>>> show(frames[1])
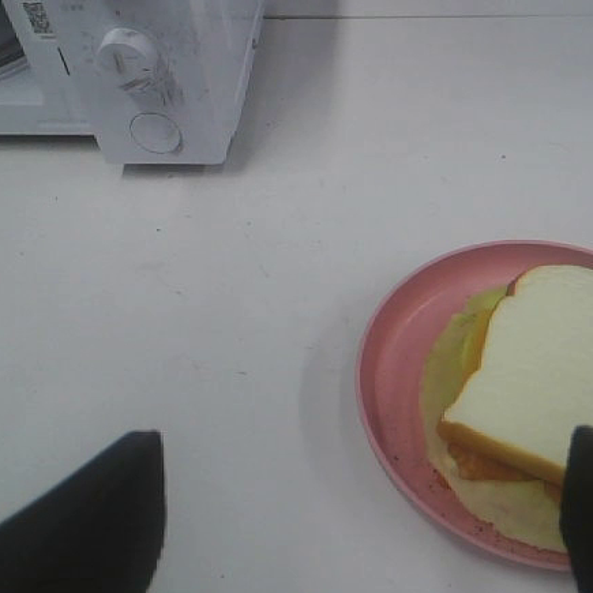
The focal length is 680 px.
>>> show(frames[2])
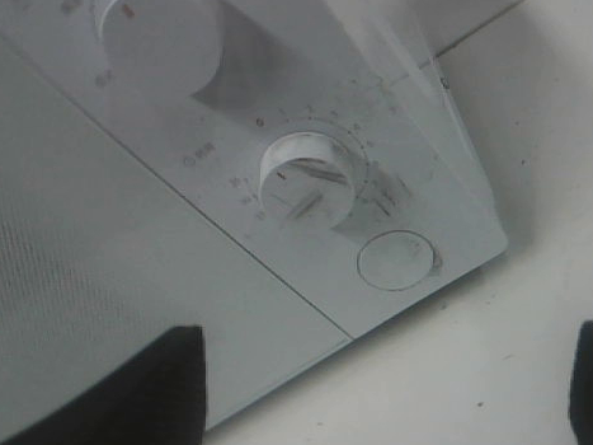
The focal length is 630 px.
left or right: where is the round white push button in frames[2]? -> right
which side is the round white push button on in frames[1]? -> left
